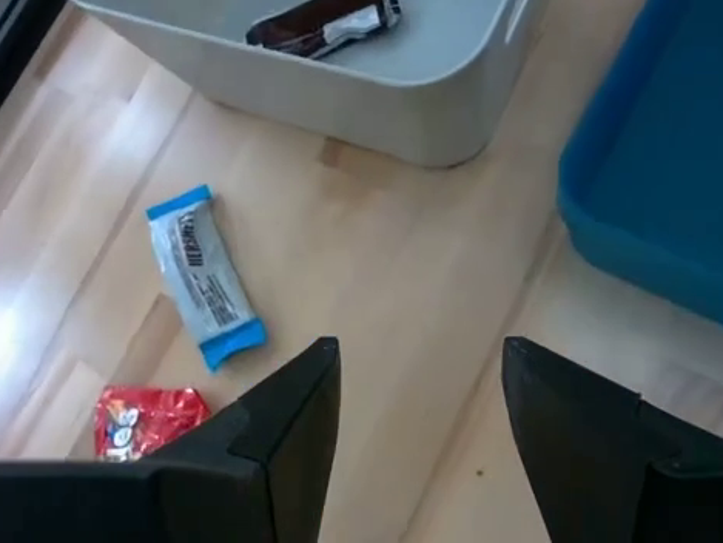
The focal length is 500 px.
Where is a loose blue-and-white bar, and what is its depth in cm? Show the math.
Location: (205, 298)
Opposite edges: (168, 293), (234, 268)
Span in pixels = √((234 - 168)² + (293 - 268)²) = 71 px
Physical span ≈ 3.2 cm
Depth = focal length · physical span / span in pixels = 500 · 3.2 / 71 = 22.5 cm
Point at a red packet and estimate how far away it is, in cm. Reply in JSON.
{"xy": [145, 420], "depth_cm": 23.5}
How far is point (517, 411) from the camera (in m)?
0.096
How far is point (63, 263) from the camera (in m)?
0.280
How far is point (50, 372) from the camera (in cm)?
26.5
